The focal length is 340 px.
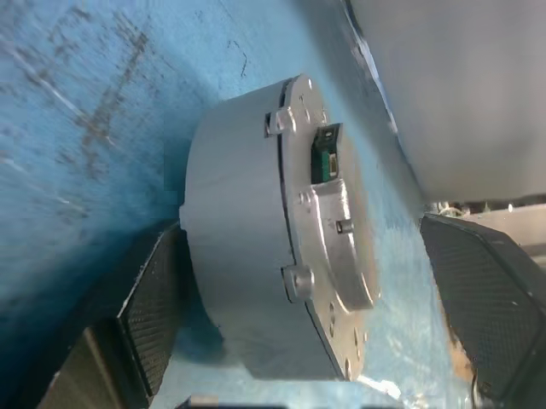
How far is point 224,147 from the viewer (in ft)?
0.276

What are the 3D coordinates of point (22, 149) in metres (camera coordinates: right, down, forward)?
(-0.054, -0.012, 0.071)

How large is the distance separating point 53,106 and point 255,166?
0.050 metres

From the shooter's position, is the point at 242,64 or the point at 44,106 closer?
the point at 44,106

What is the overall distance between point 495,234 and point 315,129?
0.173 feet

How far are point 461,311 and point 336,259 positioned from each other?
32 mm

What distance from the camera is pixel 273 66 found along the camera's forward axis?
182mm

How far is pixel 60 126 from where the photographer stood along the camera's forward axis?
0.258ft

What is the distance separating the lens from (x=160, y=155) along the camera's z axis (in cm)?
10.3

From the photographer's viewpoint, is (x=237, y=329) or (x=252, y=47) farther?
(x=252, y=47)

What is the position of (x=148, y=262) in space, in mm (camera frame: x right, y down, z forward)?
(-26, 12, 71)

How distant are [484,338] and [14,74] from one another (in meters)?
0.118

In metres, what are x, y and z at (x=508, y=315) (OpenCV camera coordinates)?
(0.047, 0.022, 0.067)

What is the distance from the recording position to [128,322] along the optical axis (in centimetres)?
6.1

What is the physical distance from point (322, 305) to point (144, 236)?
0.046 meters

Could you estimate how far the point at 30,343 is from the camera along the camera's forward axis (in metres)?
0.066

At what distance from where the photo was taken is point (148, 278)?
0.070 meters

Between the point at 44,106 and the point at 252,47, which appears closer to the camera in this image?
the point at 44,106

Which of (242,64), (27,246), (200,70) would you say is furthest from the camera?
(242,64)

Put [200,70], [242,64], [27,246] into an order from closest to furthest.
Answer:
[27,246] → [200,70] → [242,64]

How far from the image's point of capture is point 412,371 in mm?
281

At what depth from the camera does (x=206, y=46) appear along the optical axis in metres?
0.134

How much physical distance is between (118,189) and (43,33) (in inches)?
1.59
